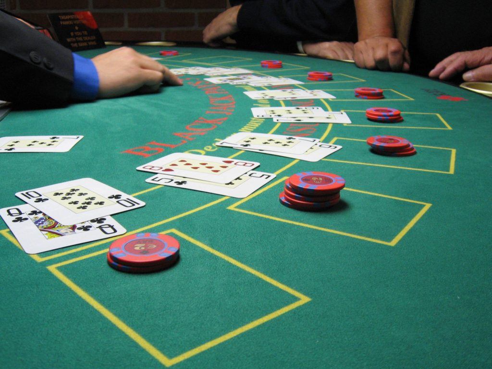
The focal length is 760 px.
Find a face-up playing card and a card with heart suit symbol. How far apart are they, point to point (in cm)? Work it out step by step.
Face-up playing card: pixel (219, 189), depth: about 51.0 cm
Card with heart suit symbol: pixel (200, 167), depth: about 54.3 cm
Difference across the image: about 2.1 cm
Depth difference = 54.3 - 51.0 = 3.3 cm
Total distance = sqrt(difference across the image^2 + depth difference^2) = sqrt(2.1^2 + 3.3^2) = 3.9 cm
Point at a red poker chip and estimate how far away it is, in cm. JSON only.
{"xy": [139, 268], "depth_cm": 40.9}
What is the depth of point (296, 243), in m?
0.440
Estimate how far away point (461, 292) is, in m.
0.398
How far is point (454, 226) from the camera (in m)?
0.465
